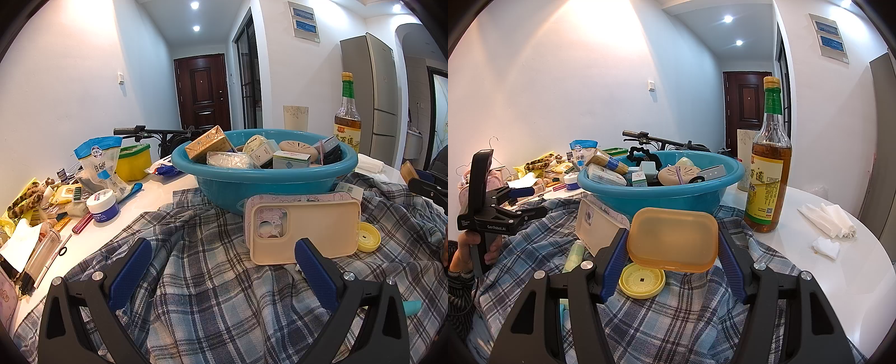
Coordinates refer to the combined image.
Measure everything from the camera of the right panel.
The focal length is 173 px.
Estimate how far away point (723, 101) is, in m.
3.466
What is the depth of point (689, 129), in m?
2.170
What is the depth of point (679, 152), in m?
0.501
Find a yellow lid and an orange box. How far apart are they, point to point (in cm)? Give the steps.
Yellow lid: pixel (643, 280), depth ≈ 19.1 cm
Orange box: pixel (672, 241), depth ≈ 10.7 cm
Offset across the image ≈ 8.9 cm
Depth offset = 19.1 − 10.7 = 8.4 cm
Straight-line distance = √(offset across the image² + depth offset²) = √(8.9² + 8.4²) = 12.2 cm
